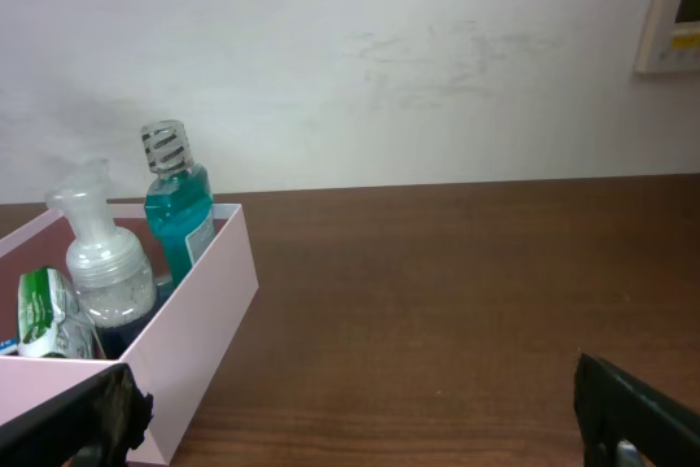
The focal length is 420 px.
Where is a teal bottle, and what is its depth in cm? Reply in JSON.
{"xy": [176, 209], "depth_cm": 31.2}
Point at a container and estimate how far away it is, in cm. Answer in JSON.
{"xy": [206, 311], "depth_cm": 31.2}
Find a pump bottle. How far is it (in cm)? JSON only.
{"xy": [103, 265], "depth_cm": 24.3}
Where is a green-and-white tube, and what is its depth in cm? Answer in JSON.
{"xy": [48, 311], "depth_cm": 30.8}
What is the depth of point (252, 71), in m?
0.56
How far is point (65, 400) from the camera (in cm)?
7.5
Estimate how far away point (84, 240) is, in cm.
24.4
